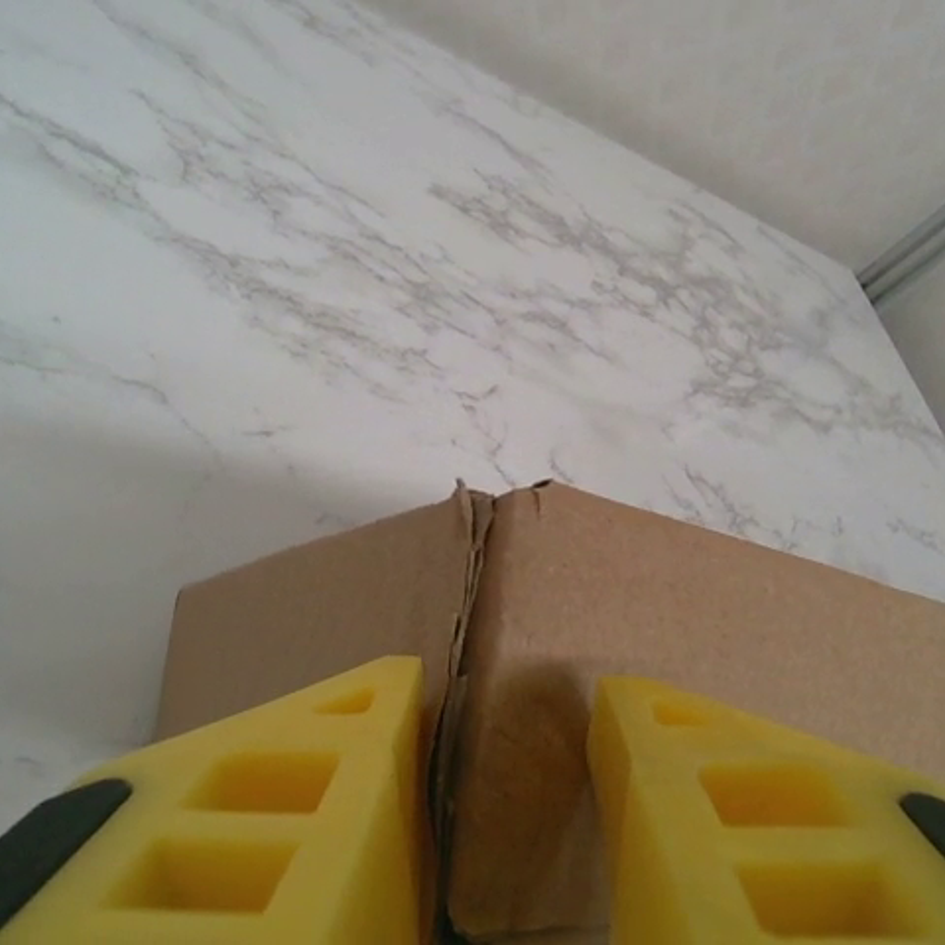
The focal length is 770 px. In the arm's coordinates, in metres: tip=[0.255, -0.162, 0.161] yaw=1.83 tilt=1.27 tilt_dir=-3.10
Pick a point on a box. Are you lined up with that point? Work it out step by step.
Box: at (544, 589)
Spot straight below the gripper: (520, 709)
Offset right in the image: about -0.001 m
Offset up in the image: about 0.013 m
Image right, in the arm's axes = (cos(yaw), sin(yaw)) = (cos(1.83), sin(1.83)) = (-0.256, 0.967)
Image up, in the arm's axes = (-sin(yaw), cos(yaw)) = (-0.967, -0.256)
Move = offset right * image right + offset up * image up = -0.001 * (-0.256, 0.967) + 0.013 * (-0.967, -0.256) = (-0.012, -0.004) m
New position = tip + move = (0.255, -0.162) + (-0.012, -0.004) = (0.243, -0.166) m
Distance to move = sqrt((-0.012)^2 + (-0.004)^2) = 0.013 m
Lined up (within 0.02 m)? 0.013 < 0.02, so yes
